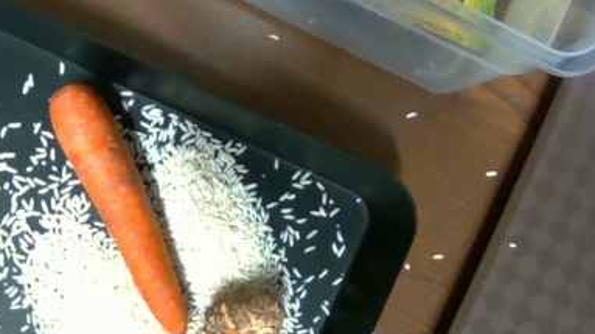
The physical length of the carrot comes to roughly 13.3 centimetres.
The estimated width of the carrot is 2.3 centimetres.
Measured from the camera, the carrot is 23.8 centimetres away.
